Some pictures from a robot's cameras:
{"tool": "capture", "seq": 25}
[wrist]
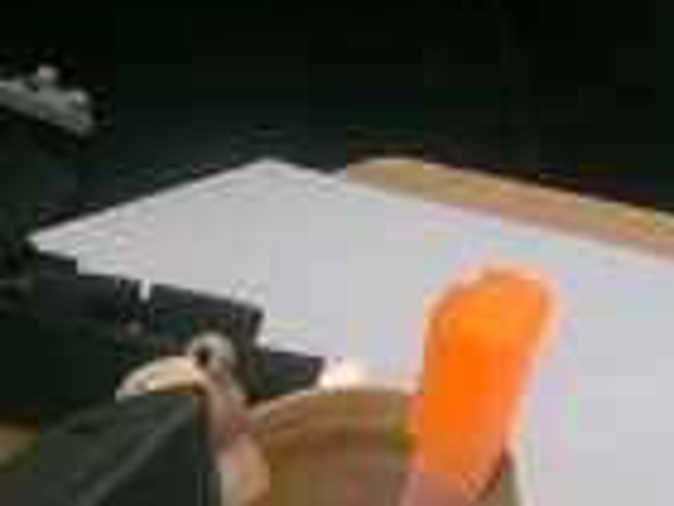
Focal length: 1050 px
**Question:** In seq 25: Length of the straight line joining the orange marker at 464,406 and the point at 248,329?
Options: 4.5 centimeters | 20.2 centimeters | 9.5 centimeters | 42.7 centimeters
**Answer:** 20.2 centimeters

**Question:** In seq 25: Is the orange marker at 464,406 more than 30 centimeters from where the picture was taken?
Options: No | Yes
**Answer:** No

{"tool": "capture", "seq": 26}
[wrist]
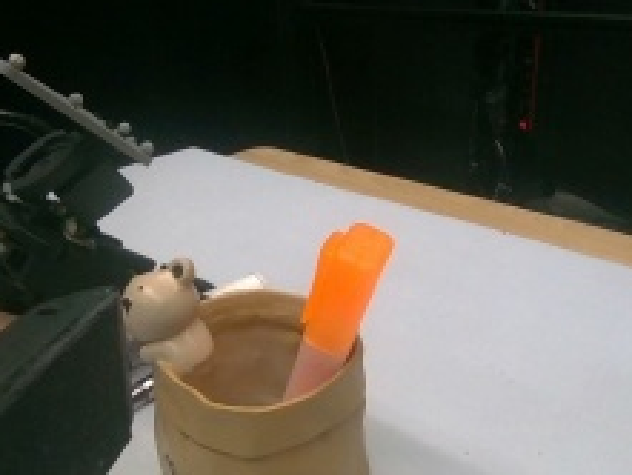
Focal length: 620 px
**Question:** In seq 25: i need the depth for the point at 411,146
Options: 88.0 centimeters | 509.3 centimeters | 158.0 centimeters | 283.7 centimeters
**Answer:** 158.0 centimeters

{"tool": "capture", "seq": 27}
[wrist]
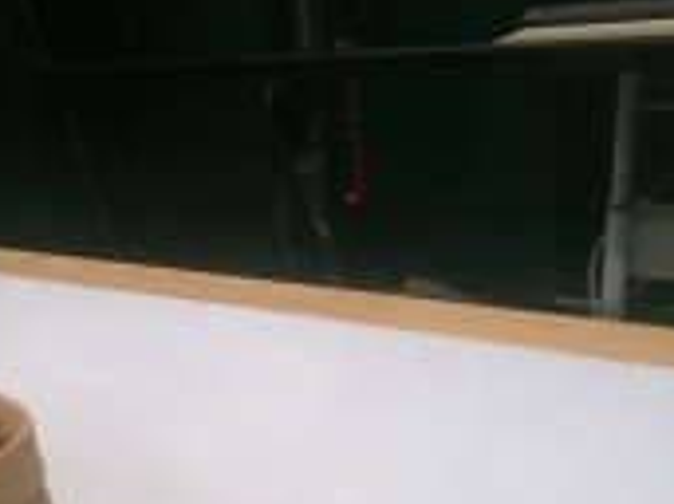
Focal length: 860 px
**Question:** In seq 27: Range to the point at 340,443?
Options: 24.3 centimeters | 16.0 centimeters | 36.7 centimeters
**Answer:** 36.7 centimeters

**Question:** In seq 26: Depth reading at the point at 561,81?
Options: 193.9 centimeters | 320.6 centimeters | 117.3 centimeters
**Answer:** 193.9 centimeters

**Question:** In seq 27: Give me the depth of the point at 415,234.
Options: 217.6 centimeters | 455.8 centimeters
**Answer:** 217.6 centimeters

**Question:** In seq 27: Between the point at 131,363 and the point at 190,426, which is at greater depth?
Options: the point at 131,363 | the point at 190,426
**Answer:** the point at 131,363

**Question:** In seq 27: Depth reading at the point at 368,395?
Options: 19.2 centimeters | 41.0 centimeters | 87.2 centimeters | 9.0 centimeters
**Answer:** 41.0 centimeters

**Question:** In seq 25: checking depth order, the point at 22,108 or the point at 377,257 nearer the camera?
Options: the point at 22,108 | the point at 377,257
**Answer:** the point at 22,108

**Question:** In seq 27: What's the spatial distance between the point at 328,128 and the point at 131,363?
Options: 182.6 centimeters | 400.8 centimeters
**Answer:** 182.6 centimeters

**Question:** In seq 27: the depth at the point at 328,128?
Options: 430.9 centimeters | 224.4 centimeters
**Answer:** 224.4 centimeters

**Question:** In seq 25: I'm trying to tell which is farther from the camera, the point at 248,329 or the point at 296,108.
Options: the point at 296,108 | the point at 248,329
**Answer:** the point at 296,108

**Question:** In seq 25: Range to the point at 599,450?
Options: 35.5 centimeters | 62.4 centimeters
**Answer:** 35.5 centimeters

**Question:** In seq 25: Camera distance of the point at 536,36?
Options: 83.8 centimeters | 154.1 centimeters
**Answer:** 154.1 centimeters

